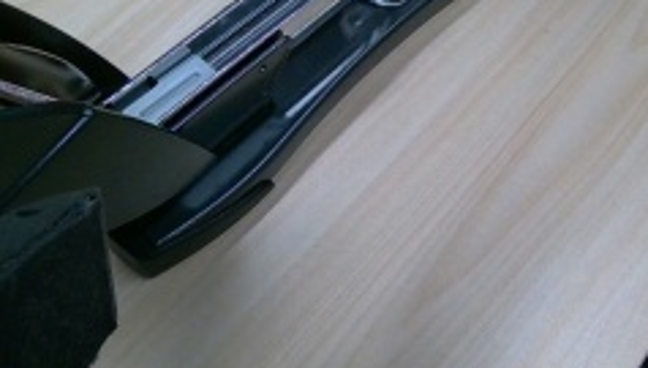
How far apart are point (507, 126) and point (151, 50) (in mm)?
137

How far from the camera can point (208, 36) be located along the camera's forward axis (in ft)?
0.59

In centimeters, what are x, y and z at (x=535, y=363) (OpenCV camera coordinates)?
(6.8, 5.8, 18.3)

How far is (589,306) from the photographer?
19.2 cm

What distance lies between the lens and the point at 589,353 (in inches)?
7.28

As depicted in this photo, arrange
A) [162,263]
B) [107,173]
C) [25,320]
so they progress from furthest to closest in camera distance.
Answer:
[162,263] → [107,173] → [25,320]

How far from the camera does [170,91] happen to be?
0.562ft

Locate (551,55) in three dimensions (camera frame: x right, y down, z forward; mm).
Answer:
(92, -52, 237)

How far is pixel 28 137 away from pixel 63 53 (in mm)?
58

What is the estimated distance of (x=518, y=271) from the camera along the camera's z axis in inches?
7.73

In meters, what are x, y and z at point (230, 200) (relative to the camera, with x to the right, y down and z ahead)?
(-0.030, 0.005, 0.191)

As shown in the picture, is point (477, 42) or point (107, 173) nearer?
point (107, 173)

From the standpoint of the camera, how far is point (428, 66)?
23.1 cm

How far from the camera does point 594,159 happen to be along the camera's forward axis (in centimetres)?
21.7

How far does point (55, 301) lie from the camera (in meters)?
0.08

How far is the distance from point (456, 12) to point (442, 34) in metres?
0.01

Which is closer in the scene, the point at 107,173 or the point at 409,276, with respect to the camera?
the point at 107,173

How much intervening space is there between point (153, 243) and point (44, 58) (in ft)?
0.20

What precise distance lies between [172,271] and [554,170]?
0.14 metres

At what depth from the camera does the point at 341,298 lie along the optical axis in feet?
0.62

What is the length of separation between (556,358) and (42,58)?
0.17m

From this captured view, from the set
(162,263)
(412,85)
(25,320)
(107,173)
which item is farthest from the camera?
(412,85)

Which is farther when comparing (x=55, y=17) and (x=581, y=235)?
(x=55, y=17)
